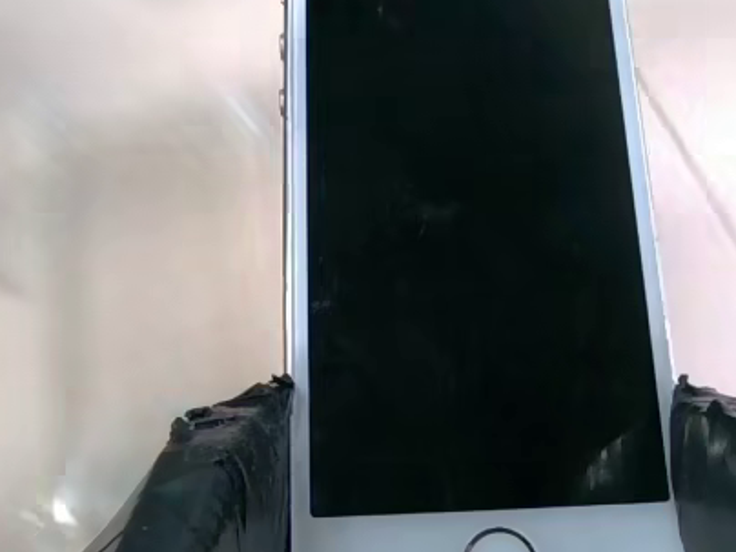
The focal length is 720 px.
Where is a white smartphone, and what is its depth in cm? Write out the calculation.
Pixel: (478, 348)
Edge pixels: (286, 281), (658, 276)
Apparent span = sqrt((658 - 286)**2 + (281 - 276)**2) = 372 px
Actual span ~ 5.5 cm
Depth = focal length * actual span / apparent span = 720 * 5.5 / 372 = 10.6 cm
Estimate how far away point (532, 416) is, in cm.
10.1
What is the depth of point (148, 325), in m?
0.174
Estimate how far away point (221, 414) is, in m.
0.089
